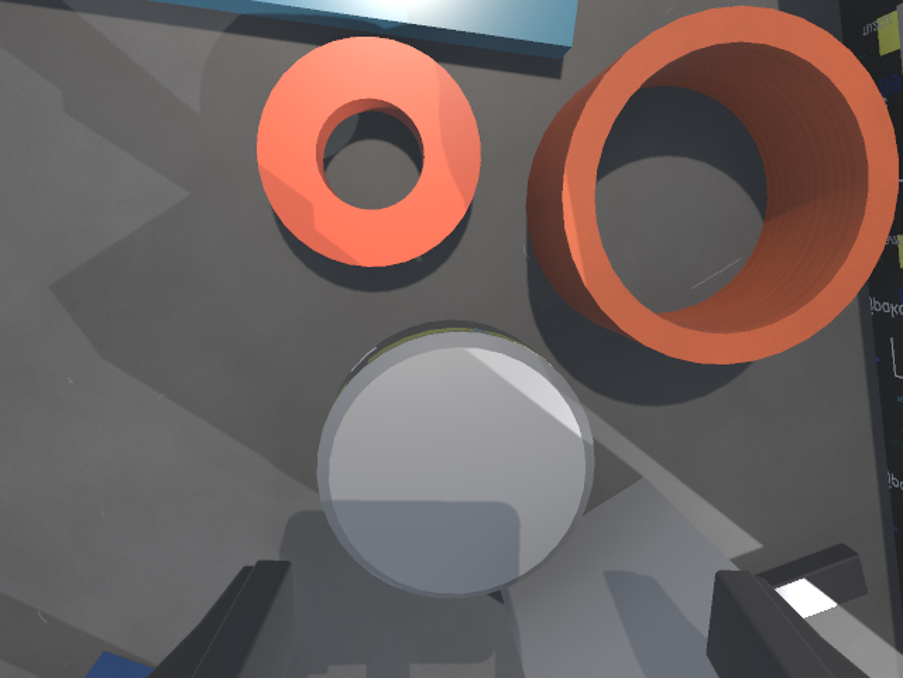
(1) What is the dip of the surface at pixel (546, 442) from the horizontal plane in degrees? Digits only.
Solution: 0
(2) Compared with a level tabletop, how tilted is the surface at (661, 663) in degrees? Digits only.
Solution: 90
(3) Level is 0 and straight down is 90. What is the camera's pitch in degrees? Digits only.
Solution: 80
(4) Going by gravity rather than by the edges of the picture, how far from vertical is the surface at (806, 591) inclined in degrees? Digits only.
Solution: 90
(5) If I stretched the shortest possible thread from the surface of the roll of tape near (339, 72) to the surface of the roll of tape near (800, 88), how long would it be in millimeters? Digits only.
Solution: 19
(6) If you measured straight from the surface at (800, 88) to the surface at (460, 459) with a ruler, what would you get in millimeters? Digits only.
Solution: 143
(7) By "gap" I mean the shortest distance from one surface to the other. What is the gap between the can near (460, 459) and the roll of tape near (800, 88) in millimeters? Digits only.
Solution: 20
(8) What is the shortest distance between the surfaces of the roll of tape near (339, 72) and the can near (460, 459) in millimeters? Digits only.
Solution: 22
